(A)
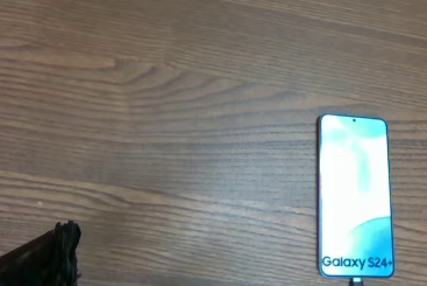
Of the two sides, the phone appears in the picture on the right.
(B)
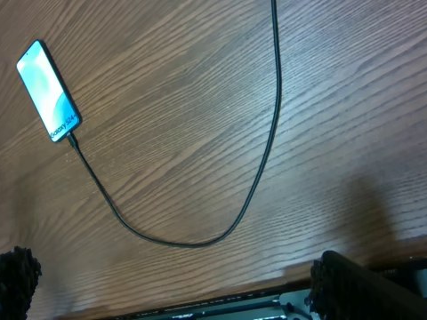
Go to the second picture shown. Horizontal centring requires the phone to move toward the right.
